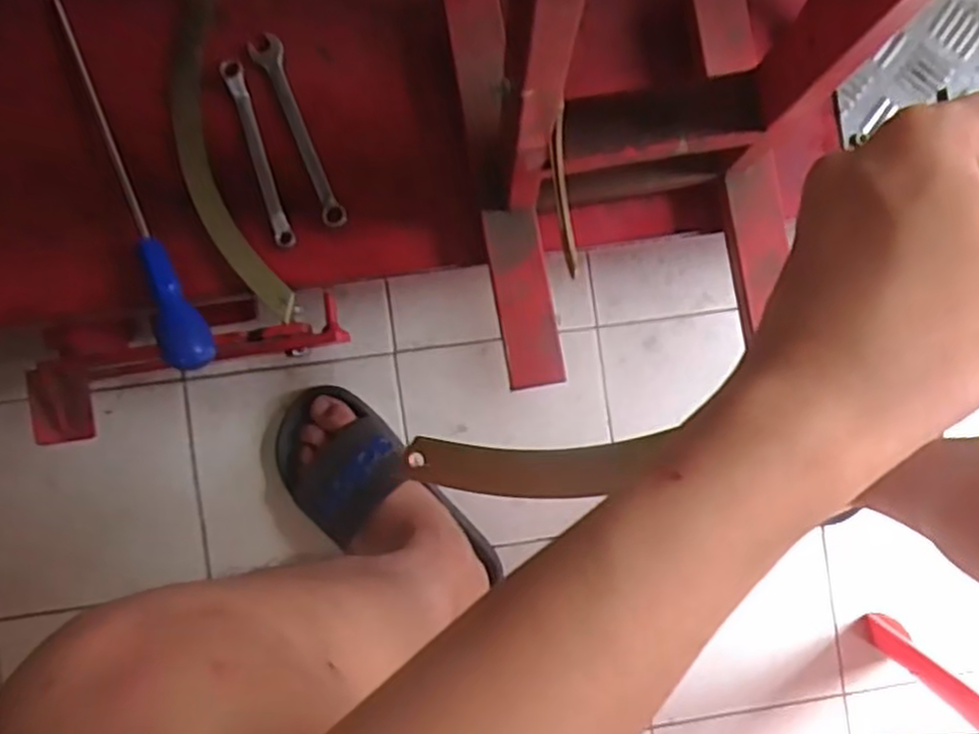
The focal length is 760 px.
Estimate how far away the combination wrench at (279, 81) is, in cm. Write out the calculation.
Opposite edges: (259, 36), (344, 225)
Real span parallel to the image plane ≈ 14.8 cm
Apparent span = √((344 - 259)² + (225 - 36)²) = 207 px
Depth = focal length · real span / apparent span = 760 · 14.8 / 207 = 54.3 cm
